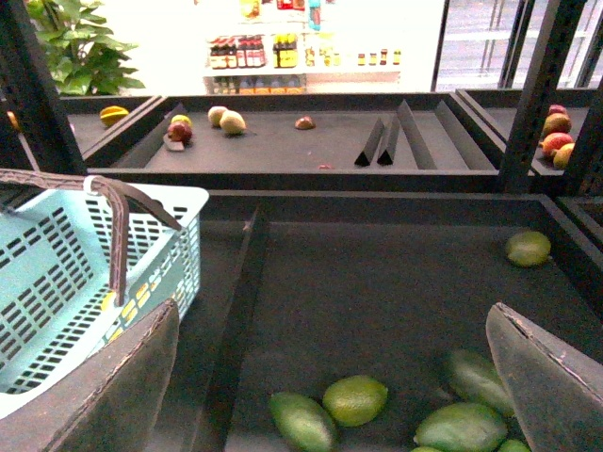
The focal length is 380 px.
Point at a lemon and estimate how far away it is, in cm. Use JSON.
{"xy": [354, 399], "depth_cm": 45.9}
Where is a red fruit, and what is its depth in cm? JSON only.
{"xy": [185, 132], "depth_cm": 119.5}
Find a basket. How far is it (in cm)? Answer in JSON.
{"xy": [78, 282], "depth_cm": 67.5}
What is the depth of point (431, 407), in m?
0.49
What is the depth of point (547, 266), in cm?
73.3
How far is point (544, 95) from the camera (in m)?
0.72
